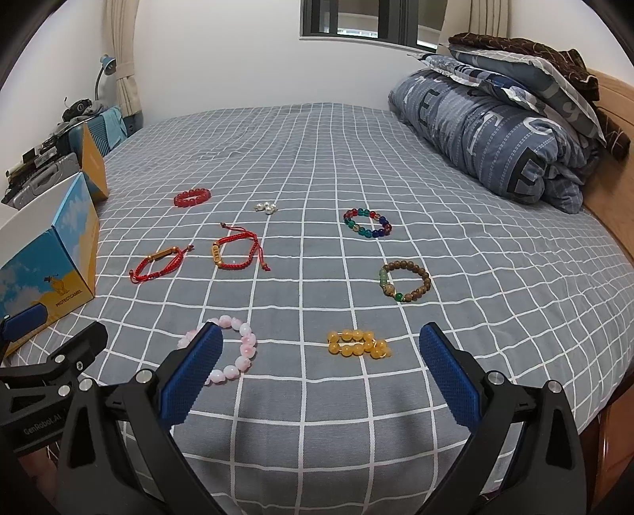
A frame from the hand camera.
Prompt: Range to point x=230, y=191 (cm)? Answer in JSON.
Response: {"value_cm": 42.5}

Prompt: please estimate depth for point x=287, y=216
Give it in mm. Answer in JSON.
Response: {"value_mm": 349}

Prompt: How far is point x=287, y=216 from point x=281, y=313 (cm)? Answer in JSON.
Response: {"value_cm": 17.0}

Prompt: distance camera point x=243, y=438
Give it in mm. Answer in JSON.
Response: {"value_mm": 130}

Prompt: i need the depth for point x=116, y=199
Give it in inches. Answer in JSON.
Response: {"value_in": 16.7}

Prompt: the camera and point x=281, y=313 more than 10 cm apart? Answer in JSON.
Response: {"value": true}

